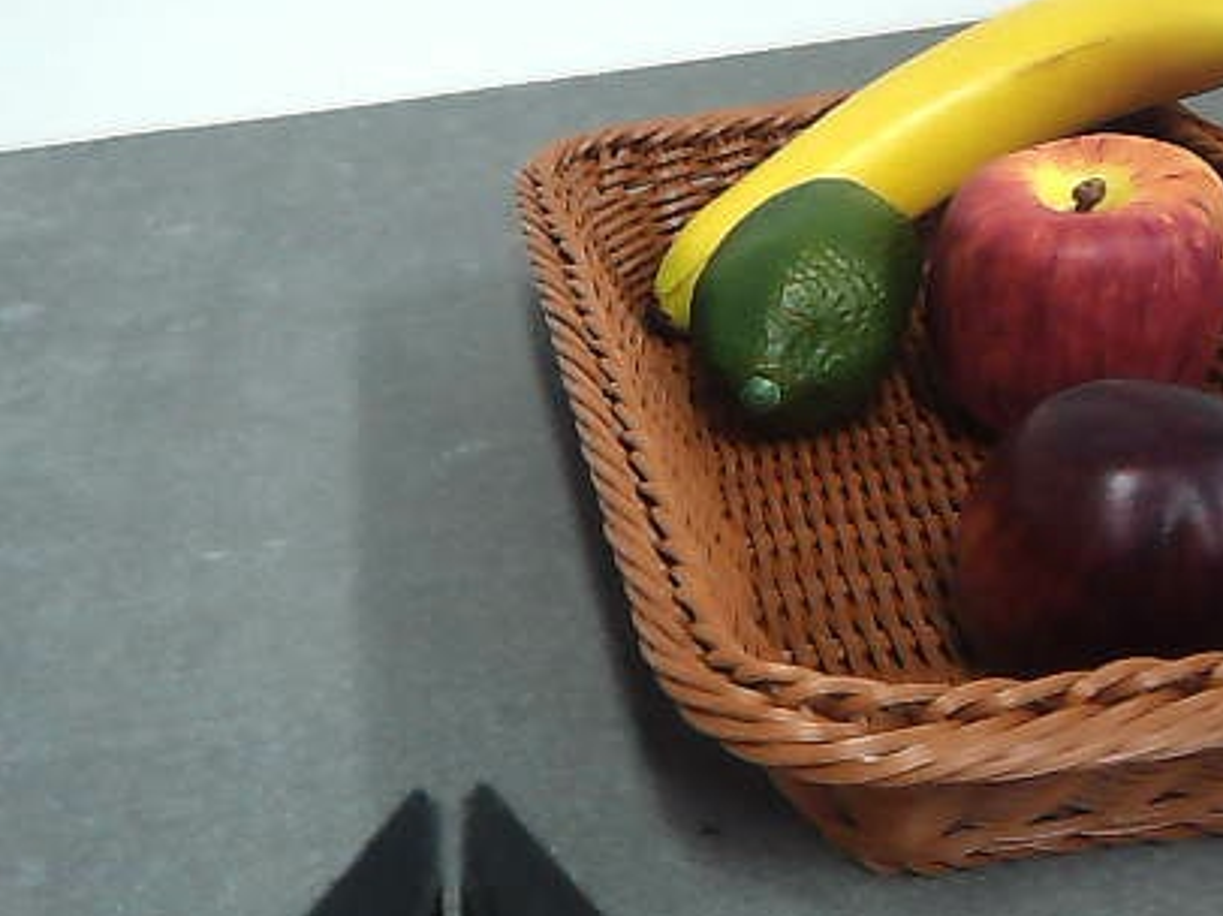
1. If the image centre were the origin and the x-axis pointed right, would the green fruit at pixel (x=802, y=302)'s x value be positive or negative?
Positive.
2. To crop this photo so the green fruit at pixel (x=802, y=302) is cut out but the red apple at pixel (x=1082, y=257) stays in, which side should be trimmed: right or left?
Left.
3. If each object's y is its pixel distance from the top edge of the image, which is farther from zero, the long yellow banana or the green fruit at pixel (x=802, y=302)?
The green fruit.
